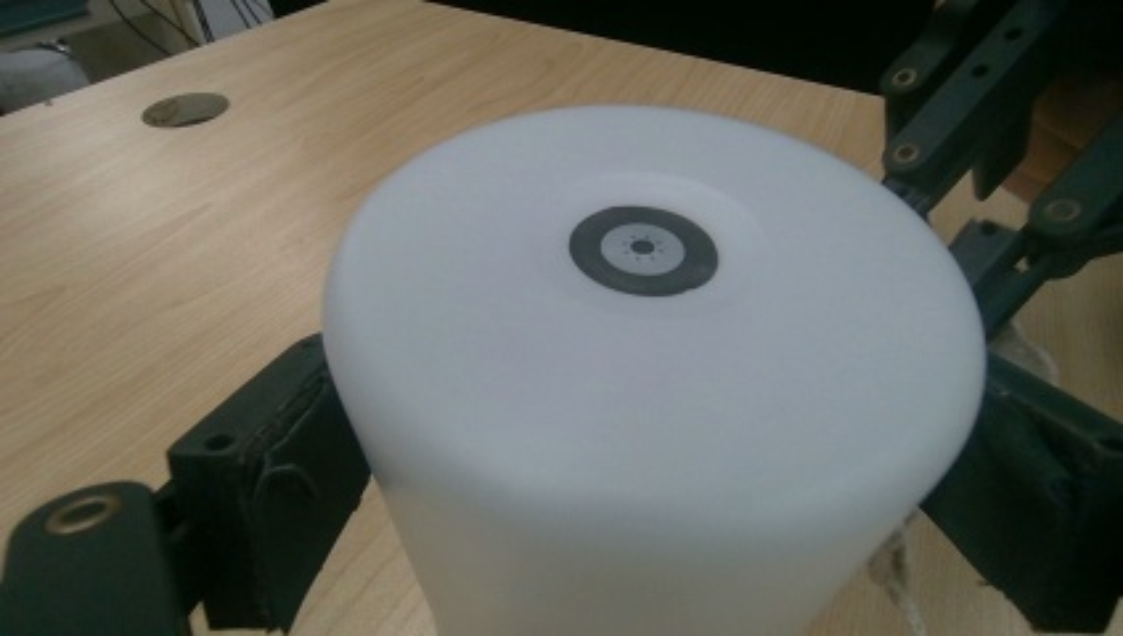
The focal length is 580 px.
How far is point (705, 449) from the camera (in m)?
0.047
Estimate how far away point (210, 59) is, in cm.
41.5
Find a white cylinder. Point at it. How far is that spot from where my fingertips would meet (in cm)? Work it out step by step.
Where the fingertips would meet: pixel (611, 356), depth ~ 11.4 cm
White cylinder: pixel (652, 335), depth ~ 5.6 cm
Forward = object depth - fingertip depth = 5.6 - 11.4 = -5.8 cm
Right of the fingertips ~ -0.1 cm
Down from the fingertips ~ -0.6 cm
Straight-line distance = sqrt(forward**2 + right**2 + down**2) = sqrt((-5.8)**2 + (-0.1)**2 + (-0.6)**2) = 5.8 cm
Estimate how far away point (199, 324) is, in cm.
22.8
